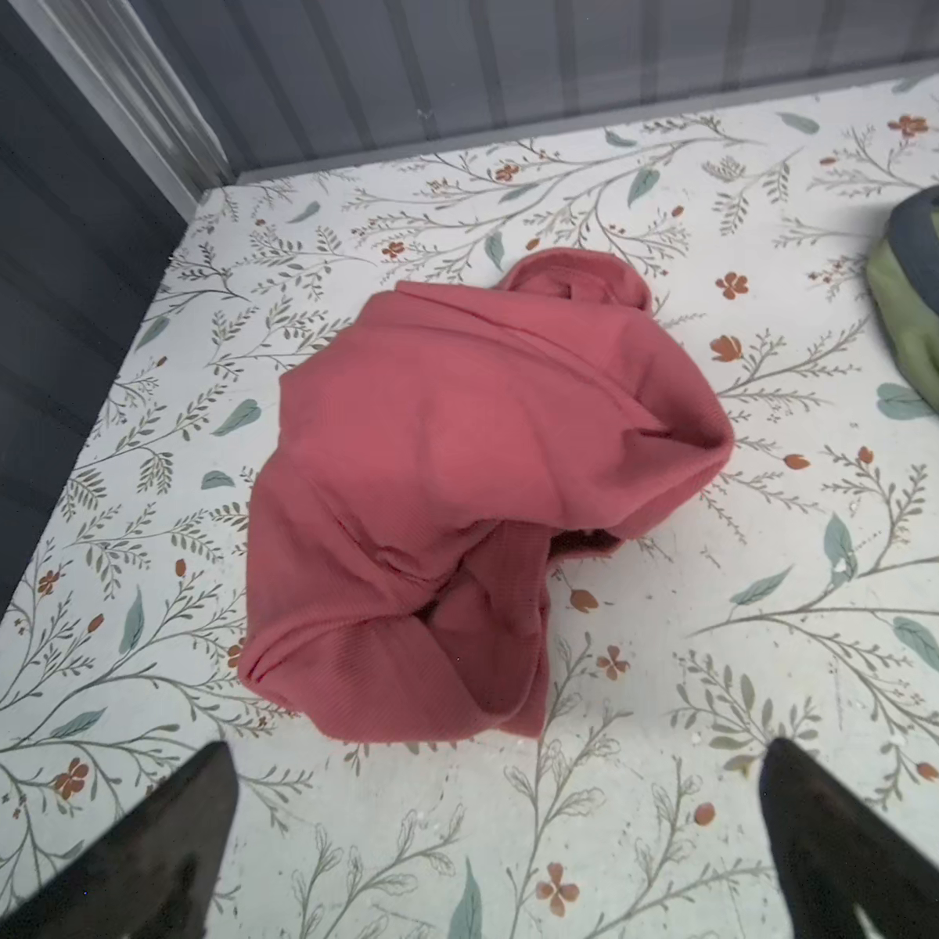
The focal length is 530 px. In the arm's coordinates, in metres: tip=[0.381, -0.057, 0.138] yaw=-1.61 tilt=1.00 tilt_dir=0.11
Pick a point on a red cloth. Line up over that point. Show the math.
Red cloth: pixel (498, 419)
Where the gripper would land: (562, 783)
Gap right in the picture ~ -0.008 m
Gap up in the picture ~ 0.108 m
Picture right, in the arm's axes = (cos(yaw), sin(yaw)) = (cos(-1.61), sin(-1.61)) = (-0.039, -0.999)
Picture up, in the arm's axes = (-sin(yaw), cos(yaw)) = (0.999, -0.039)
Move = gap right * picture right + gap up * picture up = -0.008 * (-0.039, -0.999) + 0.108 * (0.999, -0.039) = (0.108, 0.004) m
New position = tip + move = (0.381, -0.057) + (0.108, 0.004) = (0.489, -0.053) m
Length of the move = sqrt(0.108**2 + 0.004**2) = 0.108 m
Lined up before moving (within 0.02 m)? 0.108 >= 0.02, so no
